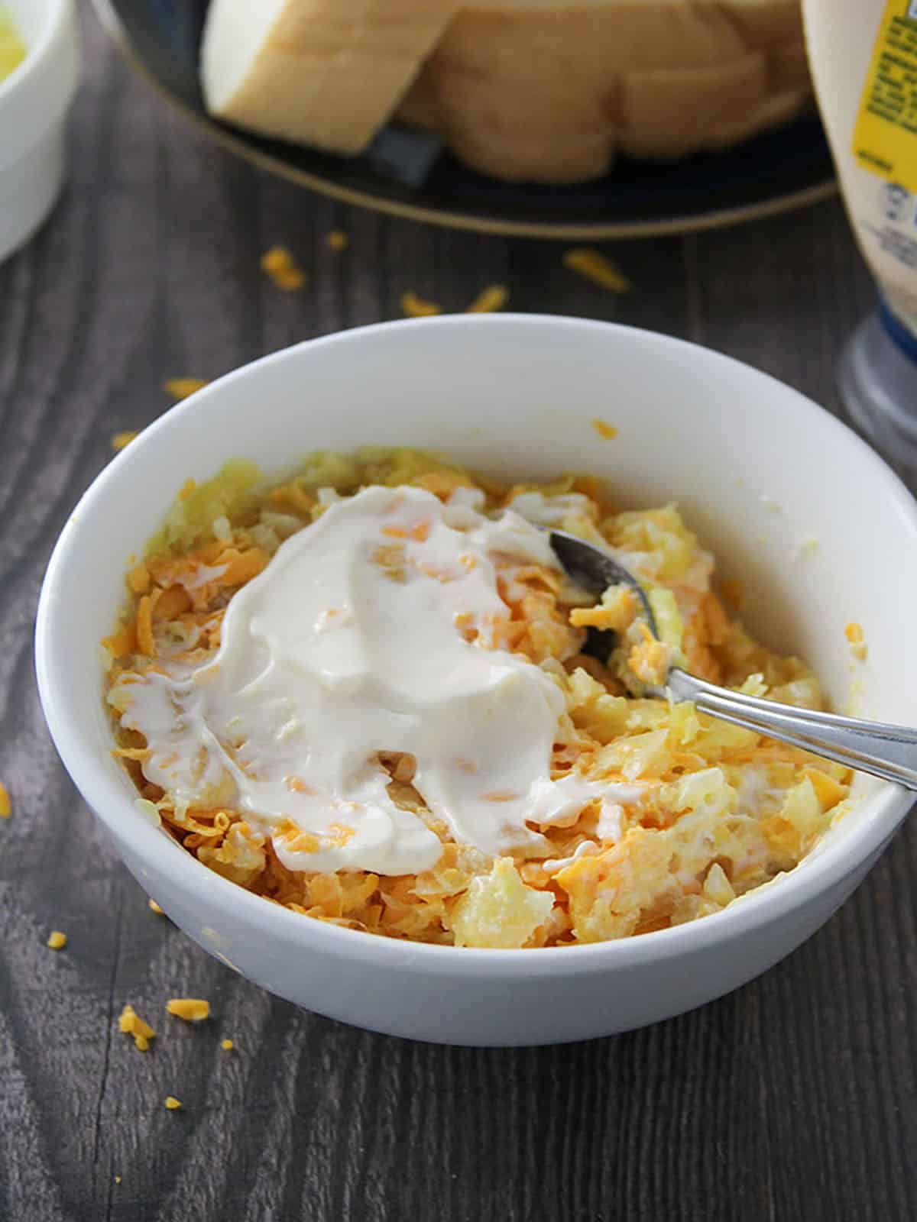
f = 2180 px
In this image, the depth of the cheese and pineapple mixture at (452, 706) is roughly 0.363 metres.
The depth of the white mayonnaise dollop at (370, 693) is 0.364 metres.
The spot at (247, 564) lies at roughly 0.389 metres from the camera.
